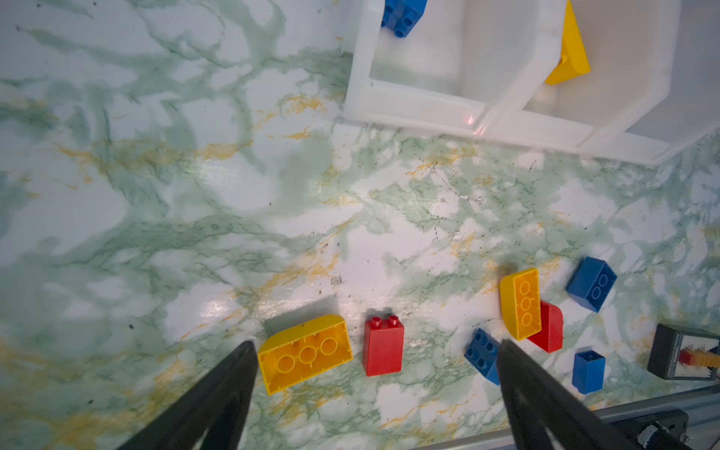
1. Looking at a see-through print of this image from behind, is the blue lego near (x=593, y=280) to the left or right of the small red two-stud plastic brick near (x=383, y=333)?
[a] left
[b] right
a
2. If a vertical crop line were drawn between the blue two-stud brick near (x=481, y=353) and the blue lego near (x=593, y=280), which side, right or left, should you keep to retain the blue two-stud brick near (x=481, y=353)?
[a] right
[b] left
b
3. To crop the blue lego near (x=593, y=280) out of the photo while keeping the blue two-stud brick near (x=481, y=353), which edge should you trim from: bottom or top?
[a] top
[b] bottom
a
